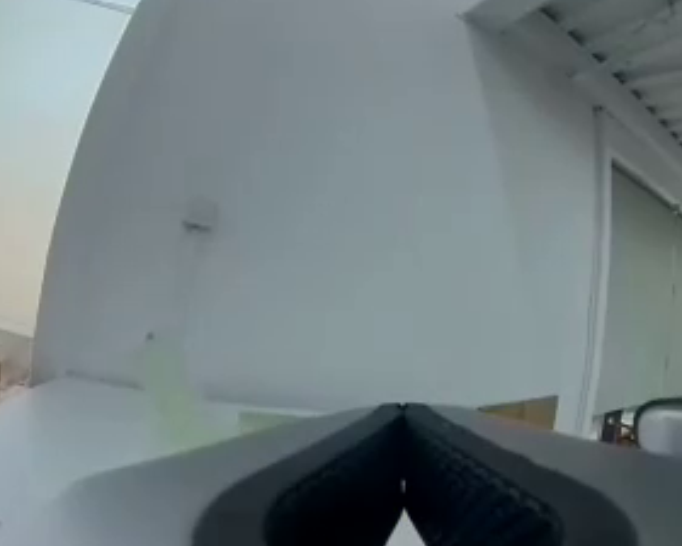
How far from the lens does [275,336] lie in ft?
3.532

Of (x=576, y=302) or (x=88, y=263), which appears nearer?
(x=88, y=263)

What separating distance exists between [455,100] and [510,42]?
1.966 feet

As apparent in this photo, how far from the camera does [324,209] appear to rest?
3.693ft

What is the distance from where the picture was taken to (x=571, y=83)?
1.652 metres

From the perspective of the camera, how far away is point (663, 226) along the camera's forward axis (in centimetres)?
247.8

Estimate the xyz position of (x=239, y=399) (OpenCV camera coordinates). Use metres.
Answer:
(-0.295, 0.362, 1.040)

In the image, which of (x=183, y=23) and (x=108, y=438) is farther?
(x=183, y=23)

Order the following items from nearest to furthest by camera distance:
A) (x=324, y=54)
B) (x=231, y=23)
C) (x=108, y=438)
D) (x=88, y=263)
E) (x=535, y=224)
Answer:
(x=108, y=438) → (x=88, y=263) → (x=231, y=23) → (x=324, y=54) → (x=535, y=224)

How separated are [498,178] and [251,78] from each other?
3.422ft

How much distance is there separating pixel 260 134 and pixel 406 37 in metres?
0.724

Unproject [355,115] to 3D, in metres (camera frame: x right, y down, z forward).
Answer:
(0.038, -0.531, 1.156)

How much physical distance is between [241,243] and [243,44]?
62.5cm

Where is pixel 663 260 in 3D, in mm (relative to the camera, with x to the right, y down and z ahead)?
(2808, -26, 2447)

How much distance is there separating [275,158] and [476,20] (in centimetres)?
119.3

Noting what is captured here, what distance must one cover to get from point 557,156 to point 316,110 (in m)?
1.267

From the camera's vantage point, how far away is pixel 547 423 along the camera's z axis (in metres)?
1.506

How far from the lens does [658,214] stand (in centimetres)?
243.1

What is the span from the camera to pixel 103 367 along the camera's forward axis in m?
0.909

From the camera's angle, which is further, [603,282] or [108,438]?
[603,282]

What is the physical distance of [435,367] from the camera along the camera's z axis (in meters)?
1.283

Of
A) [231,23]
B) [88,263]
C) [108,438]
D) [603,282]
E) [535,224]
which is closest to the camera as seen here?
[108,438]

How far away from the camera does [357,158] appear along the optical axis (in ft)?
3.815
